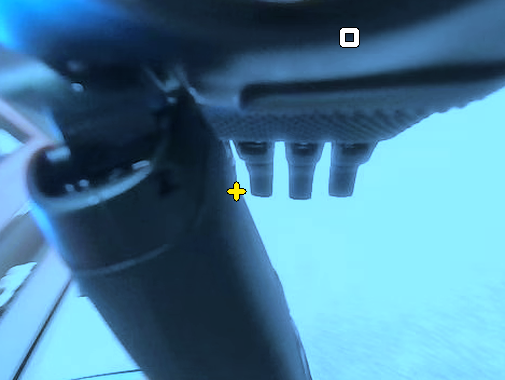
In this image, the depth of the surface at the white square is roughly 0.05m.
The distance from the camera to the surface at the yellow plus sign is 0.06m.
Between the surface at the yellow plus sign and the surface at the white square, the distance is 0.03m.
